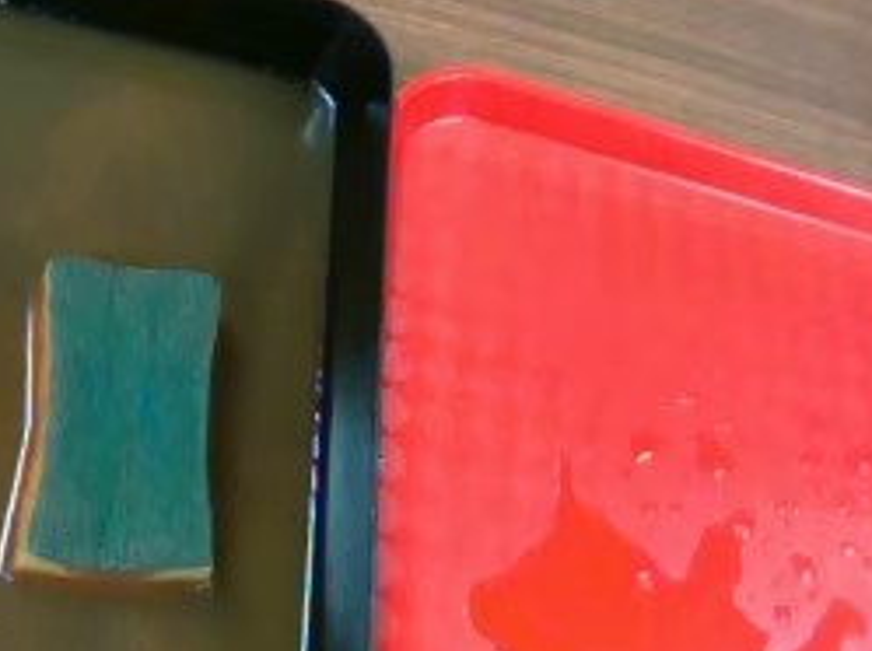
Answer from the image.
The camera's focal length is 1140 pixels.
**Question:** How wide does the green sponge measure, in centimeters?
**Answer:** 5.3

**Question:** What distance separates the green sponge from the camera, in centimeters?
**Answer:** 32.4

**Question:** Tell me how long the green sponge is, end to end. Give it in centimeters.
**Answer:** 9.3

